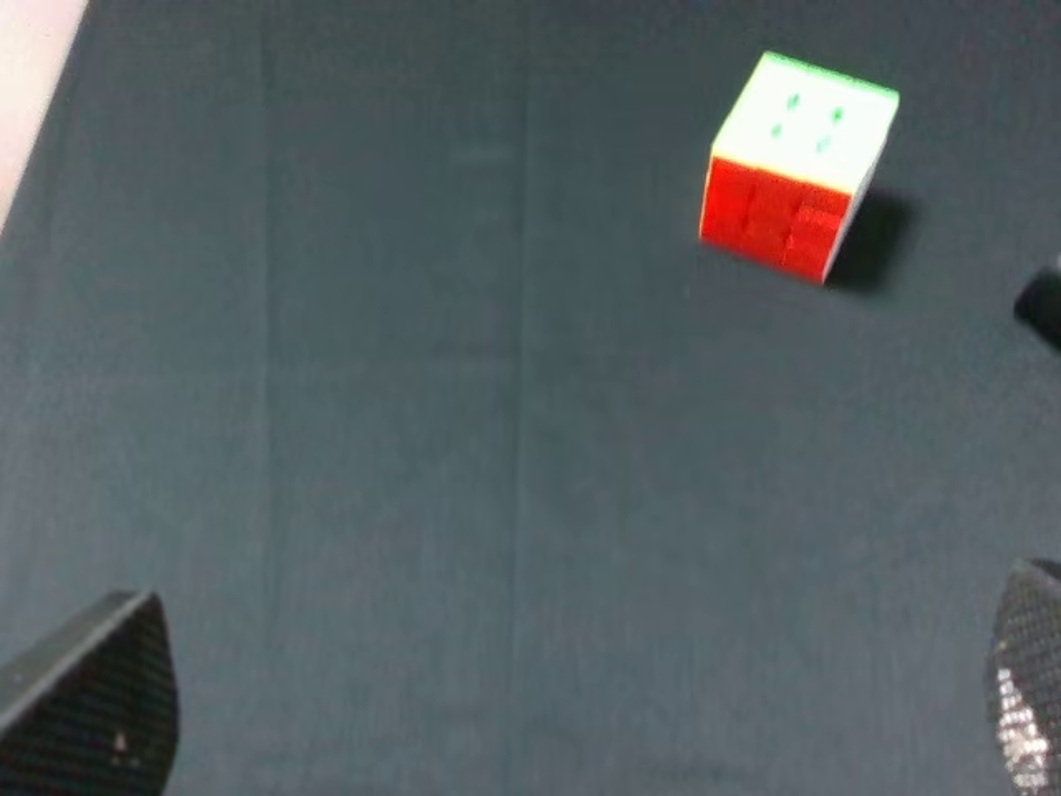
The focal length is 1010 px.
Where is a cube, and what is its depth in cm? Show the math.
Pixel: (798, 148)
Edge pixels: (718, 134), (863, 190)
Apparent size = √((863 − 718)² + (190 − 134)²) = 155 px
Real size ≈ 6.0 cm
Depth = focal length × real size / apparent size = 1010 × 6.0 / 155 = 39.1 cm
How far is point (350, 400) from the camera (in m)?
0.421
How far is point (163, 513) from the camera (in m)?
0.399
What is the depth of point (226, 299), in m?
0.449
